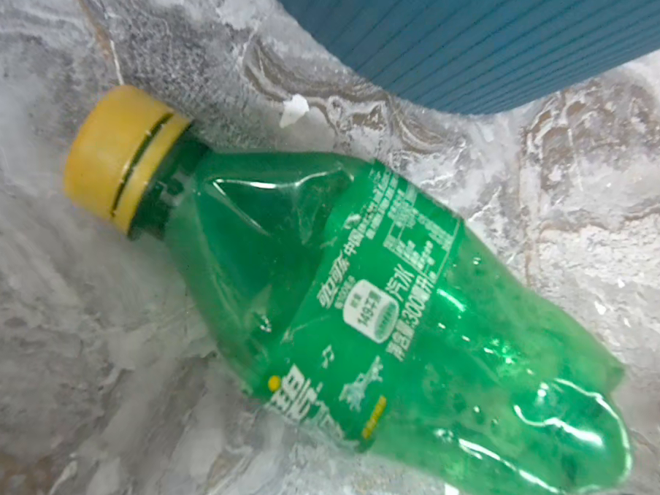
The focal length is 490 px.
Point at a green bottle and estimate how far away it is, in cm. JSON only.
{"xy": [358, 312], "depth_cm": 11.8}
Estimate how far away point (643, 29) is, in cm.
12.7
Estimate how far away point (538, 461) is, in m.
0.129
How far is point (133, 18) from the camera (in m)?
0.139
